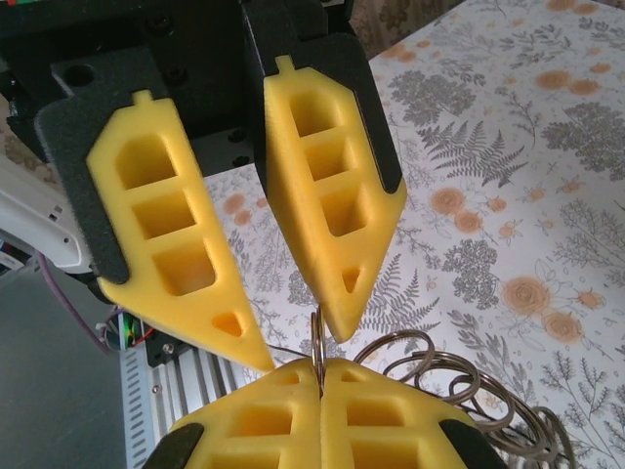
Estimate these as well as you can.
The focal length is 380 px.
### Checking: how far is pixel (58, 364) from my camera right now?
About 56.5 cm from the camera.

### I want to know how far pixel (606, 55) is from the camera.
50.9 cm or so.

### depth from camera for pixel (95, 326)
Approximately 58.3 cm.

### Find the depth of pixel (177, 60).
Looks like 9.9 cm.

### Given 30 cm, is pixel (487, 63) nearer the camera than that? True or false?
False

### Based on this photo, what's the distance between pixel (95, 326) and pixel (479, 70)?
I get 71.1 cm.

